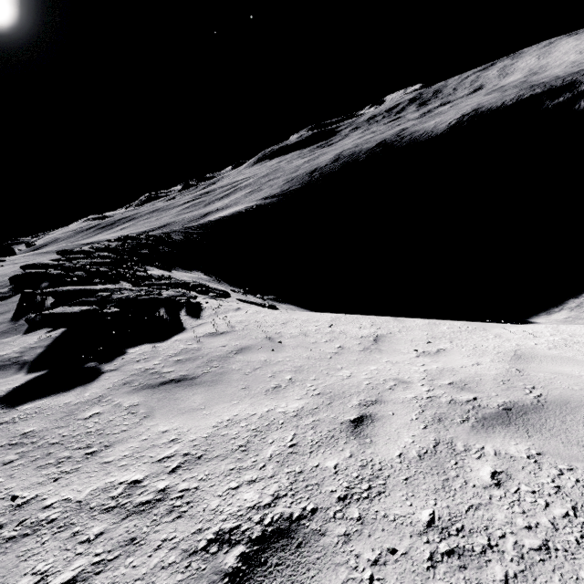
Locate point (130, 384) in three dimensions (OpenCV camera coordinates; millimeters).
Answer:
(-2366, 1353, 4266)

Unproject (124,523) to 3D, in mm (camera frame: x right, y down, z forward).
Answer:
(-1093, 1509, 1905)

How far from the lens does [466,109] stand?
72875 mm

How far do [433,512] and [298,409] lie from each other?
1.74 meters

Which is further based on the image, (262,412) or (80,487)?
(262,412)

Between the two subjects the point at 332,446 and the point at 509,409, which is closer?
the point at 332,446

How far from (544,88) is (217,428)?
89852 mm

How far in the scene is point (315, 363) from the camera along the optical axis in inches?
185

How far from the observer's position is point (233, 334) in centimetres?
618

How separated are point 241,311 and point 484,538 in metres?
6.87

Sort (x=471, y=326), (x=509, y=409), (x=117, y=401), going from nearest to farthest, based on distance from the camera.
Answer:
(x=509, y=409) → (x=117, y=401) → (x=471, y=326)

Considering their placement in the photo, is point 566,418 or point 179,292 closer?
point 566,418

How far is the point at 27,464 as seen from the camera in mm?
2768

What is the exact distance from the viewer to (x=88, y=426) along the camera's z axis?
336 cm

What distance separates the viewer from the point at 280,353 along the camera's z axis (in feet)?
16.8

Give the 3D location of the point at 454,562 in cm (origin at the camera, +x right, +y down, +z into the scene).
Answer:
(79, 131, 141)

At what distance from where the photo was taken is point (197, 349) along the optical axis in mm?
5477

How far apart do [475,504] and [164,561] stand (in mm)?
1808

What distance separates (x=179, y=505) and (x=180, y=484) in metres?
0.22

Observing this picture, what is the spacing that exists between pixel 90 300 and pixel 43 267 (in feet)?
43.7

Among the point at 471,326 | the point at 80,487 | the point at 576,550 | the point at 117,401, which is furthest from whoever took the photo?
the point at 471,326

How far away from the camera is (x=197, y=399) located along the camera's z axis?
12.5 ft

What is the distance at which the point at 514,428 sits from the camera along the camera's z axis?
2.45 m
